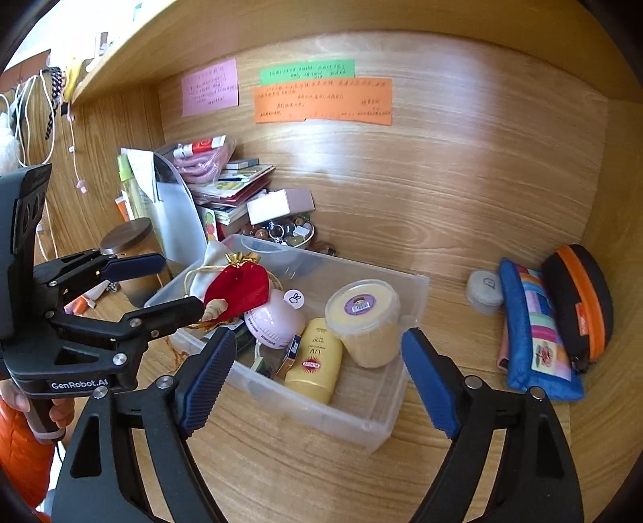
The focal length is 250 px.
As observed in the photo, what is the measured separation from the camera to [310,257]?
28.4 cm

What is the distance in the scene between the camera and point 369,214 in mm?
353

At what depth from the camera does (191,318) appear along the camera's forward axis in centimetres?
13.4

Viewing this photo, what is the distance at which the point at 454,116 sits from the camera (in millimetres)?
225

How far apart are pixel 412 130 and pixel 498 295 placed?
0.246m

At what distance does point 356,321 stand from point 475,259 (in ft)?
0.777

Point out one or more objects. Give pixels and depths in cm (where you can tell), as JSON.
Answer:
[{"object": "sunscreen bottle", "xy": [316, 362], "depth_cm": 21.7}, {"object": "lidded tub", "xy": [364, 318], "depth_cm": 20.1}, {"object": "desk", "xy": [322, 483]}, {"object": "clear plastic bin", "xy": [374, 419]}, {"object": "velvet pouch", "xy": [237, 288], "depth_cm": 25.3}]

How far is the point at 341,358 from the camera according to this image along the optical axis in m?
0.233

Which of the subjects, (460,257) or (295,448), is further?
(460,257)

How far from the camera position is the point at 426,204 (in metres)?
0.308

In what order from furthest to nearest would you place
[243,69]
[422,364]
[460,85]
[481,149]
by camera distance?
[243,69] > [481,149] > [460,85] > [422,364]

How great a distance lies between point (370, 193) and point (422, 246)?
110 millimetres

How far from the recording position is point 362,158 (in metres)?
0.310

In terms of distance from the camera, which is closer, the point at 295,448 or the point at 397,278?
the point at 295,448

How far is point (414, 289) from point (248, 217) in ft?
0.850

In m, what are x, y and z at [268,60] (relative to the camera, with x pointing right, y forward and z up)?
(-0.071, 0.262, 0.302)

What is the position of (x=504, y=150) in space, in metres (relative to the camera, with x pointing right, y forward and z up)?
(0.231, 0.216, 0.145)

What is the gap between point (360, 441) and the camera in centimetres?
16.0
